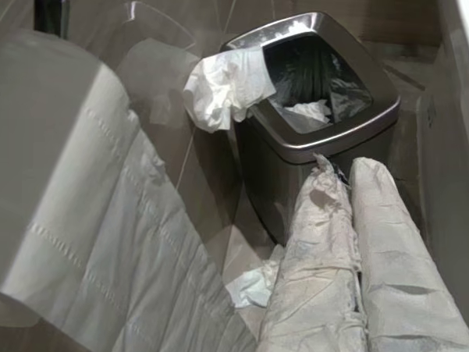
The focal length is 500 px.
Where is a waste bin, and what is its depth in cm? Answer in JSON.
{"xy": [282, 142], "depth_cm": 58.8}
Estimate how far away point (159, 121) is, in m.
0.51
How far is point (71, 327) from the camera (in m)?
0.20
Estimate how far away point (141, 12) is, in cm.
43.9
